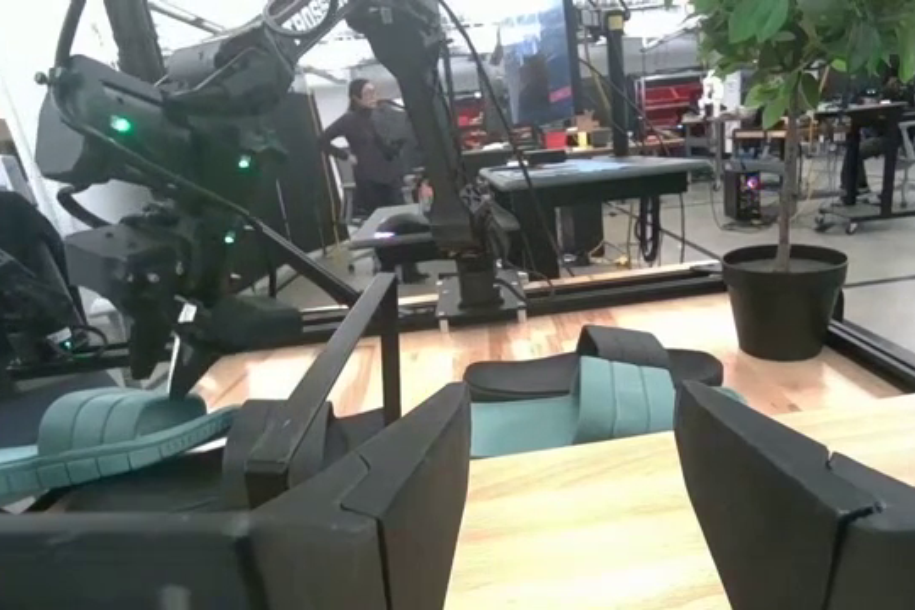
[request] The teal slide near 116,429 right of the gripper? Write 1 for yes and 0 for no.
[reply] 0
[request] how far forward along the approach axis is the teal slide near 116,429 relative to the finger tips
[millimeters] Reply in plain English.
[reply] The approach depth from the fingertips to the teal slide near 116,429 is about 247 mm.
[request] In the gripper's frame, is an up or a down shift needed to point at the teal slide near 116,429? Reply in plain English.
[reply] In the tool frame, the vertical direction toward the teal slide near 116,429 is down.
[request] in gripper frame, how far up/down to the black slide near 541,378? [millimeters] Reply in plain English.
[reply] The up/down move of the end effector in its own frame that lines it up with the black slide near 541,378 is 183 mm down.
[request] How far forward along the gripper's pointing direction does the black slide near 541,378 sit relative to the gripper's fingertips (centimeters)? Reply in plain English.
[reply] The approach depth from the fingertips to the black slide near 541,378 is about 35.8 cm.
